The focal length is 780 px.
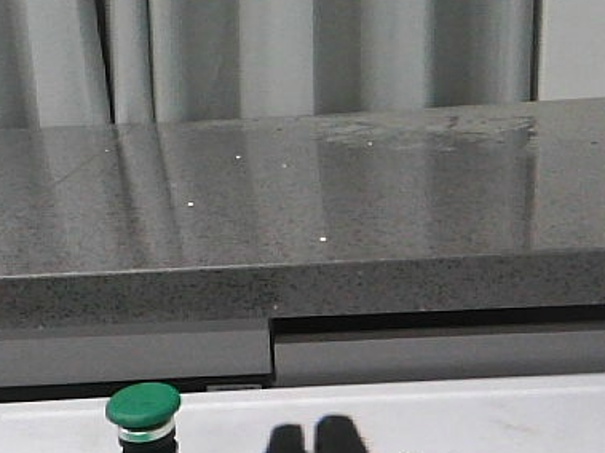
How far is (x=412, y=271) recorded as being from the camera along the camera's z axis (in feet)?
1.718

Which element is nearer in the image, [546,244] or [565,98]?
[546,244]

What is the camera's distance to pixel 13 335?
0.555m

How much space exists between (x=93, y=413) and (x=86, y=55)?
674 millimetres

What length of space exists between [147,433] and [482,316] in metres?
0.260

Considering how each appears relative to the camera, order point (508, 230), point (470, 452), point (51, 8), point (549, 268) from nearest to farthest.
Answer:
point (470, 452)
point (549, 268)
point (508, 230)
point (51, 8)

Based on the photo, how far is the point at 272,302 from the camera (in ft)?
1.743

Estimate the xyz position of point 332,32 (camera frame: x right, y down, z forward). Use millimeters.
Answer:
(42, -267, 1102)

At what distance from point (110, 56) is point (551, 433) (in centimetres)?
83.1

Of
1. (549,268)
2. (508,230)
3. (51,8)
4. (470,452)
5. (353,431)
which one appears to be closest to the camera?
(353,431)

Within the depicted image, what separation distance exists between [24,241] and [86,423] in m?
0.159

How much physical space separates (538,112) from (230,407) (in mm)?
666

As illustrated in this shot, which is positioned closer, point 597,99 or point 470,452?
point 470,452

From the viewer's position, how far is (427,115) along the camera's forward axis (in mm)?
1062

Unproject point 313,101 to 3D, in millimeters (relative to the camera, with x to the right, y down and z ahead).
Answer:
(16, -175, 1109)

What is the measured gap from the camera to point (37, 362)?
0.564m

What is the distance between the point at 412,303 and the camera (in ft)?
1.741

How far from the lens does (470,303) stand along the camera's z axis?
0.530 meters

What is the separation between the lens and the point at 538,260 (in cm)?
52.0

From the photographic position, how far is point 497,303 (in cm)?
53.0

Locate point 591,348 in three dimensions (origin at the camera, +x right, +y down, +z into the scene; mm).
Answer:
(205, 87, 556)

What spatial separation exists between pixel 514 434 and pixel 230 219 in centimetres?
27.7

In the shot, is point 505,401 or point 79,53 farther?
point 79,53
